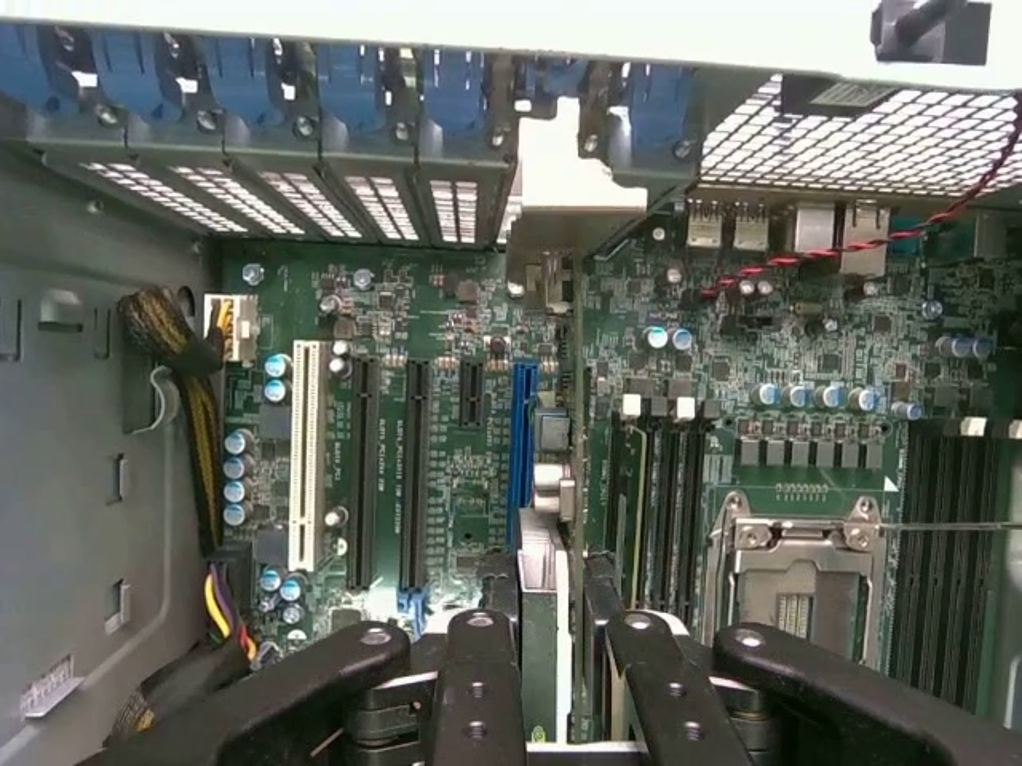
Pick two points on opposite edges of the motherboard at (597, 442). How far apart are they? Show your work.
True span ≈ 31.4 cm
Edges: (226, 423), (1000, 464)
Span in the image = sqrt((1000 - 226)^2 + (464 - 423)^2) = 775 px
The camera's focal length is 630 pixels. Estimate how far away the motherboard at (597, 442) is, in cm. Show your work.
Depth = focal length * true span / span in the image = 630 * 31.4 / 775 = 25.5 cm
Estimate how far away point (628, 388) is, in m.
0.247
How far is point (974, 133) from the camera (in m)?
0.158
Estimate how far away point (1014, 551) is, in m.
0.261
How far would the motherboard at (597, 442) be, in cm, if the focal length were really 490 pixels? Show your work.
Depth = focal length * true span / span in the image = 490 * 31.4 / 775 = 19.9 cm
